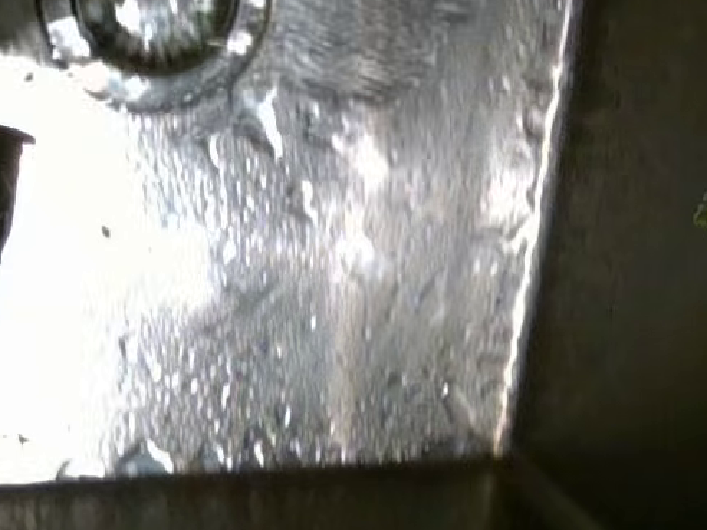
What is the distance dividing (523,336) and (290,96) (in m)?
0.213

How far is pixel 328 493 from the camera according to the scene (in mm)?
565

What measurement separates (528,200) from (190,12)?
0.225 metres

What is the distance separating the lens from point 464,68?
0.528m

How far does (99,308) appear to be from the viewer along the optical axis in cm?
51.1

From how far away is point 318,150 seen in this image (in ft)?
1.706

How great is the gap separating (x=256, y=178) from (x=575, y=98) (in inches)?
7.31

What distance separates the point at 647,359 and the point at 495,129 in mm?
153

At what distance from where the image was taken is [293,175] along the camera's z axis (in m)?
0.521

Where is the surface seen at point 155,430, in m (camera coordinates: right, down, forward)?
(-0.115, 0.096, 0.540)

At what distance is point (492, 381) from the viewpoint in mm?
597

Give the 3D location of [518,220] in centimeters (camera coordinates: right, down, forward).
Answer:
(9.7, -2.7, 56.8)

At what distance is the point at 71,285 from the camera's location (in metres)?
0.503

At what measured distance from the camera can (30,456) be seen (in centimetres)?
51.9

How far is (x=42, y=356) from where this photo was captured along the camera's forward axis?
0.508 meters

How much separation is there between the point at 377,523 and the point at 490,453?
0.104 metres

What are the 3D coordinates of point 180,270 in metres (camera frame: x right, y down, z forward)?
(-0.097, 0.003, 0.521)

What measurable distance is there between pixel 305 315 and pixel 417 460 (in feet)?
0.412
